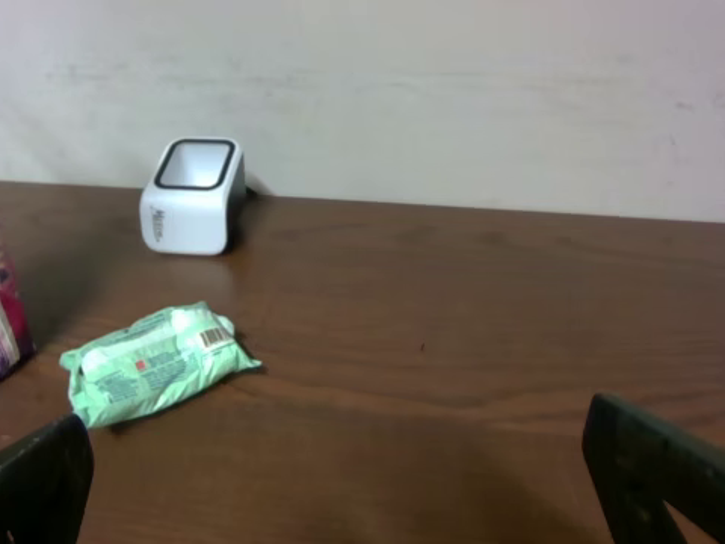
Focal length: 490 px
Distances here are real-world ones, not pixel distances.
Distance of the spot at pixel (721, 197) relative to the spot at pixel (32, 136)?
My estimate is 83.9 cm.
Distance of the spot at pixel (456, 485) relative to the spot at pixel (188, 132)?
My estimate is 50.2 cm.
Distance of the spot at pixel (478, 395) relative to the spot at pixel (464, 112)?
My estimate is 33.4 cm.
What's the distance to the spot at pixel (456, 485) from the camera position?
Close to 27.9 cm.
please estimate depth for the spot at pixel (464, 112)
Depth: 54.8 cm.
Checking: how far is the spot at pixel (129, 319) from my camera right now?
39.2 cm from the camera.
